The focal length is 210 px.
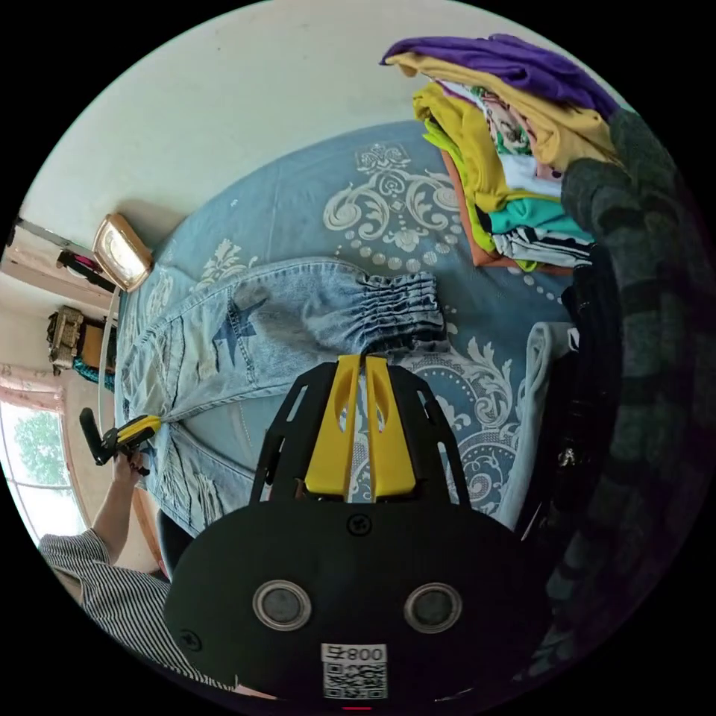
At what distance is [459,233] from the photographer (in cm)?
19.4

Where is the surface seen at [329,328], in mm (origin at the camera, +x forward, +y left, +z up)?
(217, 33, 38)

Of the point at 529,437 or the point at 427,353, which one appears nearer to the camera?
the point at 529,437

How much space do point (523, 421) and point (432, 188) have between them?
0.950 ft

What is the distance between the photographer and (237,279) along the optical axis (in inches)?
10.56

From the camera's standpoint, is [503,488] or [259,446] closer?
[503,488]

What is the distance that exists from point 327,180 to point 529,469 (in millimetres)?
440

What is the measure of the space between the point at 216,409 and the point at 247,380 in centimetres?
8.5

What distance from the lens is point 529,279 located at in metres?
0.17

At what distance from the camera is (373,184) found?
23.5cm

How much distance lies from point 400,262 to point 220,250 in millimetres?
344

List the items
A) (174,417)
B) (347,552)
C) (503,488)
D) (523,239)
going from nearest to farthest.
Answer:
(347,552) < (523,239) < (503,488) < (174,417)

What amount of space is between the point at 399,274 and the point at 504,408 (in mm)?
168

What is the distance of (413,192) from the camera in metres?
0.22

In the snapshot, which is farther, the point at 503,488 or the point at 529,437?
the point at 503,488

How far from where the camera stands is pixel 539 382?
4.74 inches

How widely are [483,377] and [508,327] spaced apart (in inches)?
2.16

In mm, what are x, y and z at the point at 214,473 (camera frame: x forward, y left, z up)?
(248, 223, -164)

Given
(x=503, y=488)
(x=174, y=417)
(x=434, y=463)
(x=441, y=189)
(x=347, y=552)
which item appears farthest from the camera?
(x=174, y=417)

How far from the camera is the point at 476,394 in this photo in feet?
0.56

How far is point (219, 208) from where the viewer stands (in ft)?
1.14

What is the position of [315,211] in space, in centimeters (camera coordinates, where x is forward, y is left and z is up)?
(25.6, 6.7, 22.4)

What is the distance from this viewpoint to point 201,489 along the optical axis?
0.26 metres
